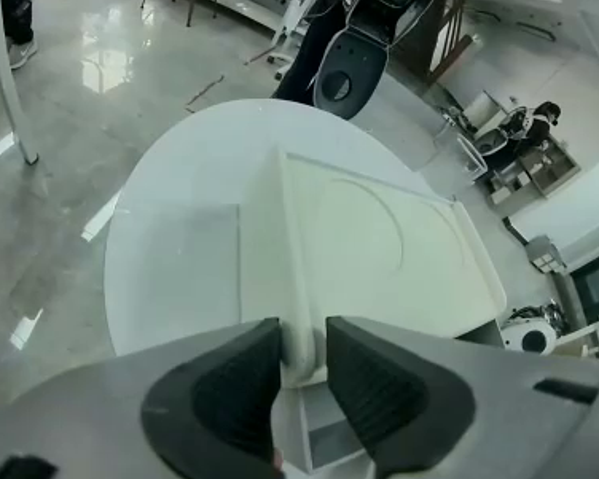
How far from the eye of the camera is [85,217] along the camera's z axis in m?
0.727

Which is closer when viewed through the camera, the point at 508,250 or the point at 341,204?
the point at 341,204

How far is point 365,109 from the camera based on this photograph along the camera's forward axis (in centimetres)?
233.7

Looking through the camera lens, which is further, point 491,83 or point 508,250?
point 491,83

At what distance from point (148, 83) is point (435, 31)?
6.374m

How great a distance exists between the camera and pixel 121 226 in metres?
0.158

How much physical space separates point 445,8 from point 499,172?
456.4cm

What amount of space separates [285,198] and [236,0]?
3.367m

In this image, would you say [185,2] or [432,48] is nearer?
[185,2]

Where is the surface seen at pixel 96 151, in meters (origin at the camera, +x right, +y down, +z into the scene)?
(-0.899, -0.355, 0.826)

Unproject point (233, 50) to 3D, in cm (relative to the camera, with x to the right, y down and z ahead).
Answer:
(-57.9, -160.7, 163.8)

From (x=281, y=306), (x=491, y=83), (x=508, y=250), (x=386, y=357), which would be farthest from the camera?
(x=491, y=83)

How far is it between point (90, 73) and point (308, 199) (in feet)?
5.619

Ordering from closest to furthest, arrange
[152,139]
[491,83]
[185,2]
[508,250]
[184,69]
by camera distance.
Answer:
[152,139] → [184,69] → [185,2] → [508,250] → [491,83]

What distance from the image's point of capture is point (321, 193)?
143 mm

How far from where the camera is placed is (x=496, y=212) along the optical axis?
2.919 m

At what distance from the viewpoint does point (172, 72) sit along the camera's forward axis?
121.7 cm

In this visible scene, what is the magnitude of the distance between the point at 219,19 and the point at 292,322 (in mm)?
2965

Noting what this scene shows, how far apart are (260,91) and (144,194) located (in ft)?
5.633

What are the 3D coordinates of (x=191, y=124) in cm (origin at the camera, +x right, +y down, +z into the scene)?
(-11.7, -12.1, 22.8)

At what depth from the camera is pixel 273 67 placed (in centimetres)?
178.0

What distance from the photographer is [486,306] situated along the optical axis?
0.676ft

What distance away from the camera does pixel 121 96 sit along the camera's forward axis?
0.980m
